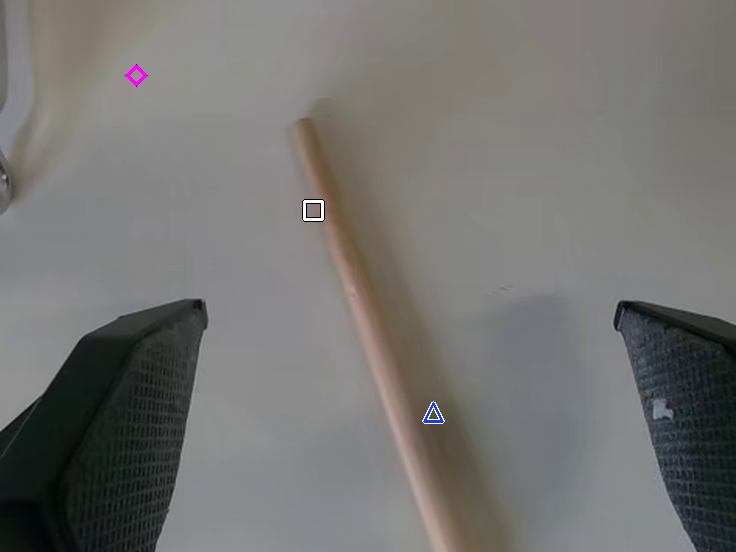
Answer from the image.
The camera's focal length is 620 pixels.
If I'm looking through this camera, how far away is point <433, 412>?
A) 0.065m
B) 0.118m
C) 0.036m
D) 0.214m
B
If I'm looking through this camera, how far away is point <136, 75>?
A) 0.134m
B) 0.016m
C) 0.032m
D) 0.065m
A
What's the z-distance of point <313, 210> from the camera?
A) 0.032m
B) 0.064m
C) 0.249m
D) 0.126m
D
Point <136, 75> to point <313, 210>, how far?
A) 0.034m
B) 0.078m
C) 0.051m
C
